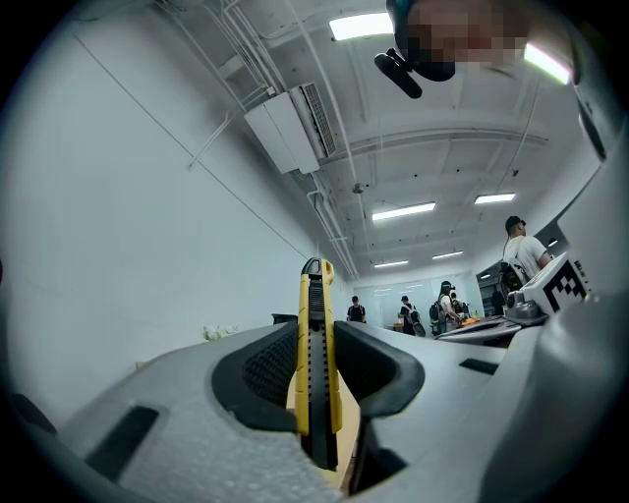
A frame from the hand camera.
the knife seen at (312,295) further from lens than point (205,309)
no
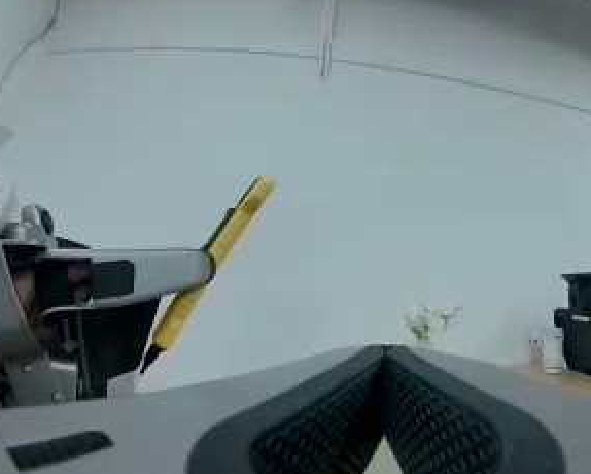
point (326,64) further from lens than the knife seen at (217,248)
yes
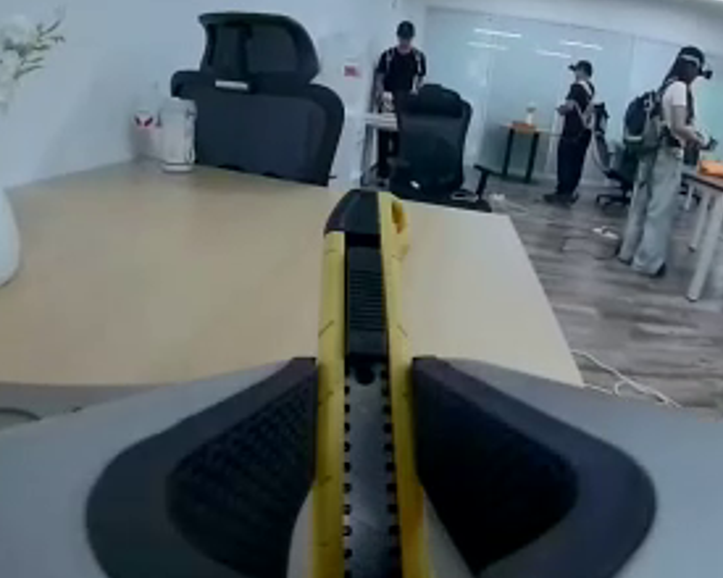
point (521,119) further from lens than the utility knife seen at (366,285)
yes
